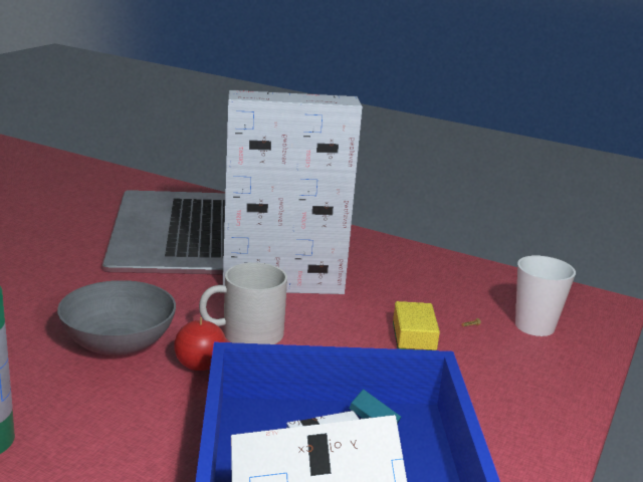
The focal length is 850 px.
I need the actual distance from the cup seen at column 542, row 293 to the bowl seen at column 117, row 315, not the on-screen one. (in centimeters) Roughly is fine.

Around 61 centimeters.

Compute the depth of the bowl seen at column 117, row 315 in camera coordinates. (in centimeters) Roughly is fine.

Around 122 centimeters.

Now find how far the mug seen at column 251, row 305 is from the block seen at column 371, row 407. (in centimeters) Roughly is fine.

Just about 25 centimeters.

What distance is the block seen at column 371, row 407 from the camera at? (in centimeters) Roughly is fine.

Roughly 101 centimeters.

Camera-to-spot at pixel column 53, row 236 range? (in centimeters) Roughly is fine.

Close to 148 centimeters.

How far back from the lens is the spot at pixel column 313, row 412? (in centimeters) Roughly is fine.

Roughly 106 centimeters from the viewpoint.

